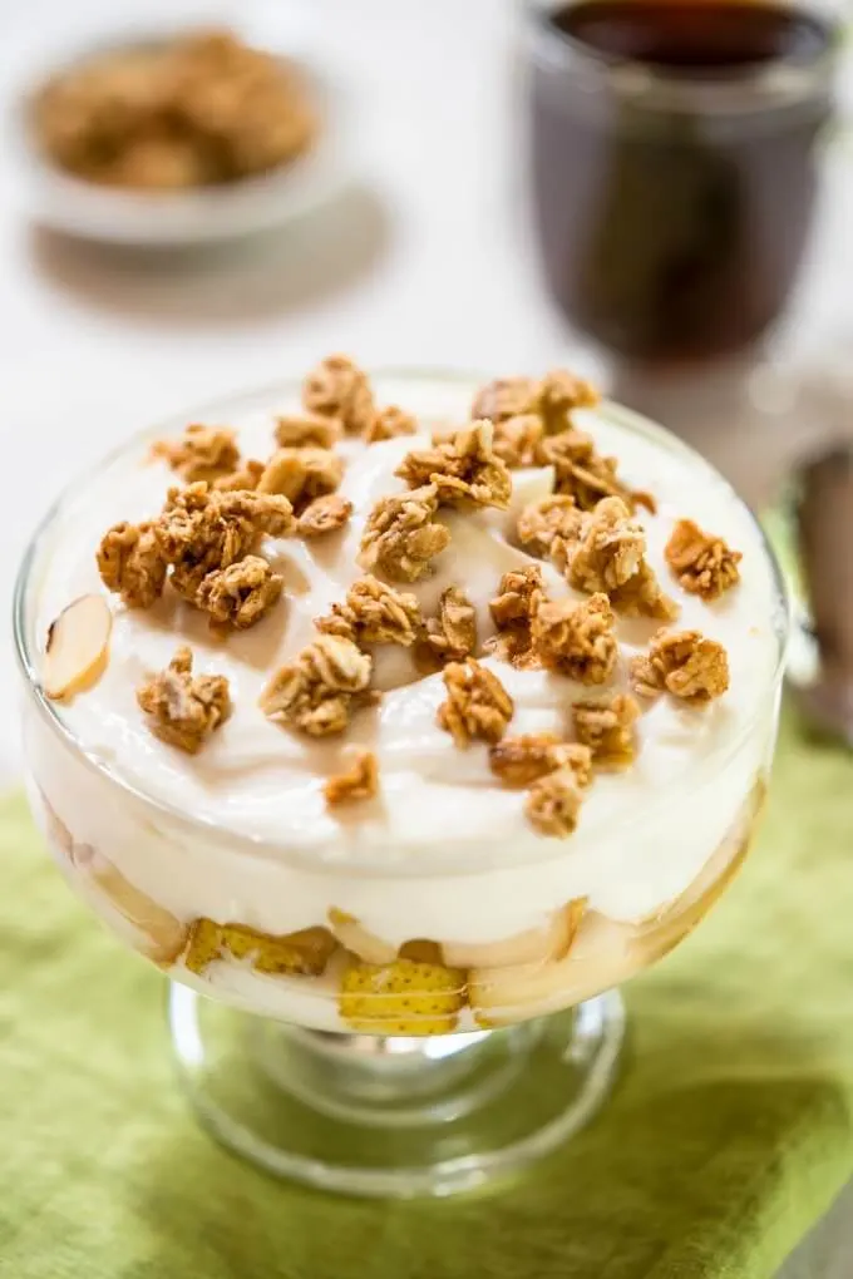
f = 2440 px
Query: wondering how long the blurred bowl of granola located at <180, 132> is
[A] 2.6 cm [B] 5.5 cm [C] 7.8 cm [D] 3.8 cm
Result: [C]
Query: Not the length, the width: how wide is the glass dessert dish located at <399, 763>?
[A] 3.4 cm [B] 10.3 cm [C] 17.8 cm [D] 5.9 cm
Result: [B]
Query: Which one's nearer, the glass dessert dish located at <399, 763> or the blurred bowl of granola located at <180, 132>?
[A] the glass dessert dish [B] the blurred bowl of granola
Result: [A]
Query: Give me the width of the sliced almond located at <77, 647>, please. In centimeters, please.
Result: 0.9 cm.
